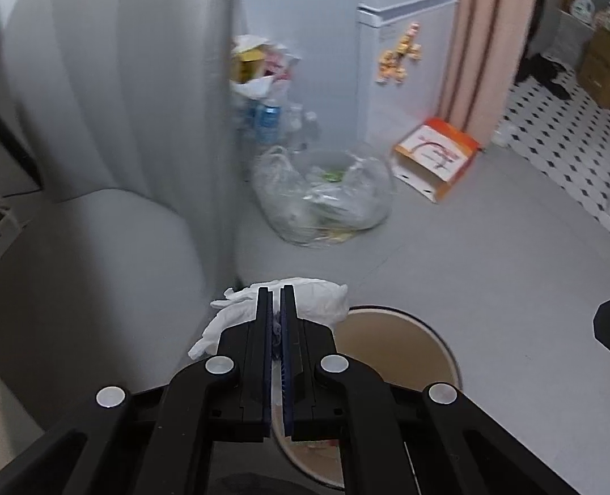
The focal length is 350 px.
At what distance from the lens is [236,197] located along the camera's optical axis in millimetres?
356

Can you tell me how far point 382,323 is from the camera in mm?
474

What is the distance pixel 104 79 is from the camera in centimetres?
39.4

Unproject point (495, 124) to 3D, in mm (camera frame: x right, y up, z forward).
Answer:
(693, 414, 1062)

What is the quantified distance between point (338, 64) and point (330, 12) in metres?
0.146

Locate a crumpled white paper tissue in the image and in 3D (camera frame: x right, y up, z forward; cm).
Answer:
(317, 298), at (0.5, -2.1, 14.6)

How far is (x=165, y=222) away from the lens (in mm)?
511

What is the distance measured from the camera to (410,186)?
112.3 cm

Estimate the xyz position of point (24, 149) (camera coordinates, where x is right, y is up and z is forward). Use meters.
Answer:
(-0.772, 0.252, 0.703)

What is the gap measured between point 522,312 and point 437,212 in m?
0.423

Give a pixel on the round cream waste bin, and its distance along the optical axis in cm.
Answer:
(392,346), 51.9 cm

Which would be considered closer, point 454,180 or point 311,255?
point 311,255

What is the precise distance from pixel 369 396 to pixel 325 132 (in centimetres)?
106.2

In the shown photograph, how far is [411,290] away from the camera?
3.026ft

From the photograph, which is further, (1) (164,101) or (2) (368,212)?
(2) (368,212)

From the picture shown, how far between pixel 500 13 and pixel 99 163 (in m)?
1.105

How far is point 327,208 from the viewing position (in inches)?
34.55

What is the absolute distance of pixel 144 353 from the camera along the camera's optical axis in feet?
1.318

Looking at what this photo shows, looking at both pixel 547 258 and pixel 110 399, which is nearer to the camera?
pixel 110 399
